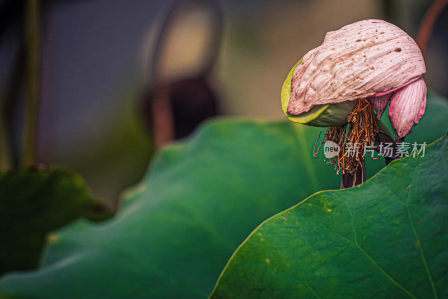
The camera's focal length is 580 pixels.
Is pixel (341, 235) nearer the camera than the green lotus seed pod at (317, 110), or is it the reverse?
The green lotus seed pod at (317, 110).
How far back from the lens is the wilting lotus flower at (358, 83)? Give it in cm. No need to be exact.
35 cm.
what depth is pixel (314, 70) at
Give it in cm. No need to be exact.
36 cm.
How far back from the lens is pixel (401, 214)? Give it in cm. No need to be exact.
41 cm.
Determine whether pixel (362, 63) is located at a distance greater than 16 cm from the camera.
Yes.
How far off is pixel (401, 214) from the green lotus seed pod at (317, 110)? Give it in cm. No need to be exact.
11 cm.
